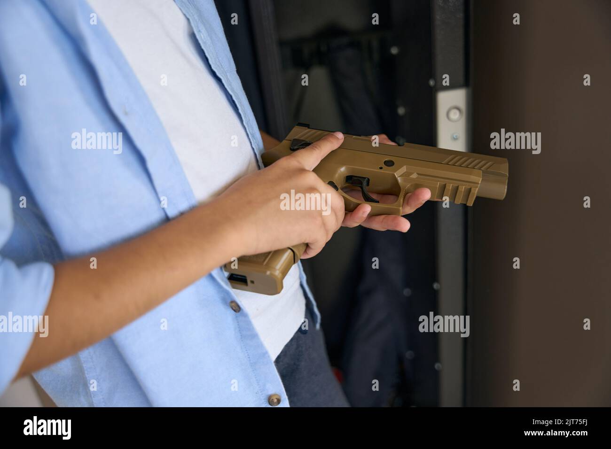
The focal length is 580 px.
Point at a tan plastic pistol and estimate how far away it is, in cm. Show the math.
Pixel: (376, 180)
Opposite edges: (224, 267), (503, 158)
Apparent size = √((503 − 224)² + (267 − 158)²) = 300 px
Physical size ≈ 22.0 cm
Depth = focal length × physical size / apparent size = 580 × 22.0 / 300 = 42.5 cm
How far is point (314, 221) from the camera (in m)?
0.362
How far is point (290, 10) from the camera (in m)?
0.607
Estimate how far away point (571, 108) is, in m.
0.474
